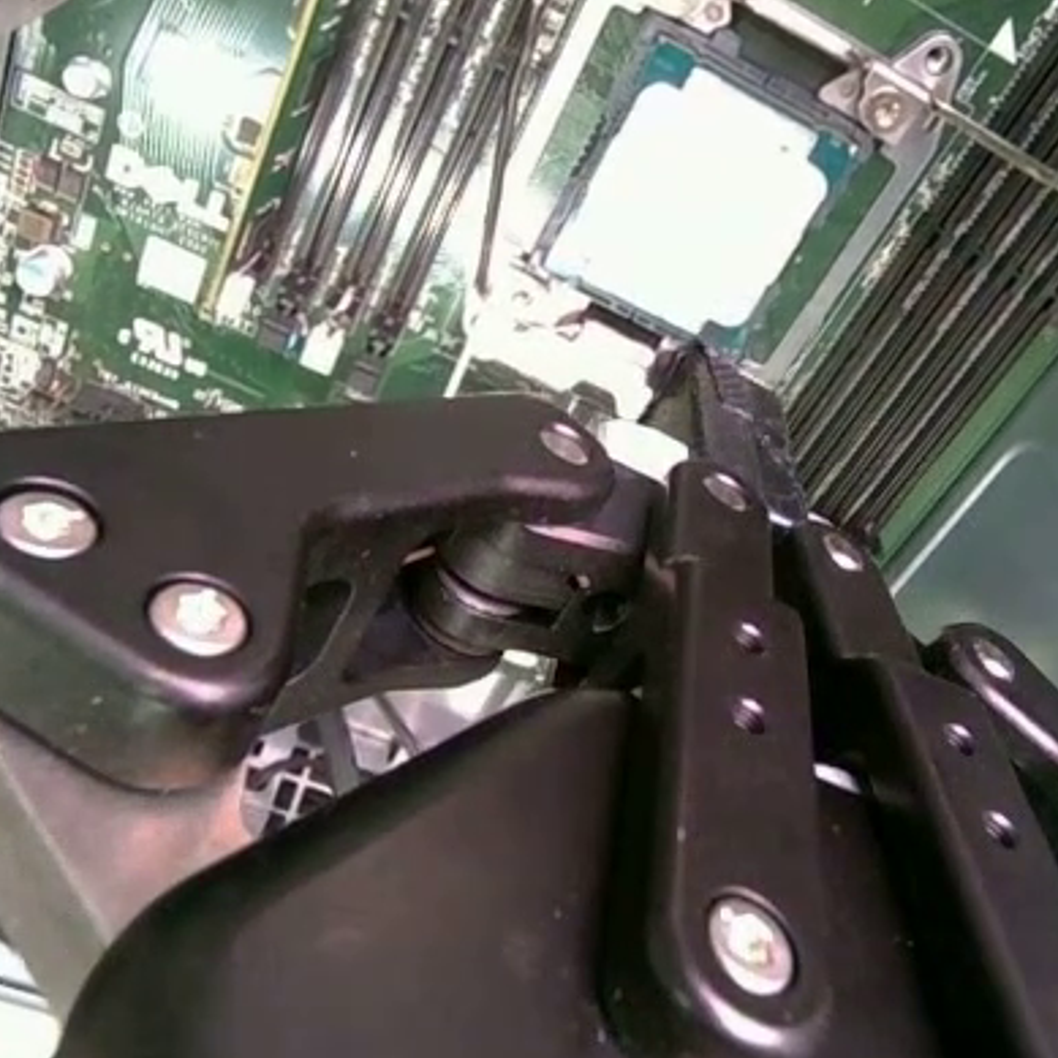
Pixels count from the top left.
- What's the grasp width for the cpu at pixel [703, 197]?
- Approx. 4.4 cm
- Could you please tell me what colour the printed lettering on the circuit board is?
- The printed lettering is white.
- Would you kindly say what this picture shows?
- It shows a black robotic gripper close to a processor socket on a green computer circuit board.
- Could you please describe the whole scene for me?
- A black mechanical gripper with several silver fasteners reaches over a green circuit board. In front of its fingertips is a processor in a metal-framed socket, with rows of long, dark slots on both sides. The processor's top and parts of the board look very bright from the light.
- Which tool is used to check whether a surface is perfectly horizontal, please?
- A spirit level.
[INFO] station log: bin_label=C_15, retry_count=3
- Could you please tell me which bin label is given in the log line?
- The bin label is C_15.
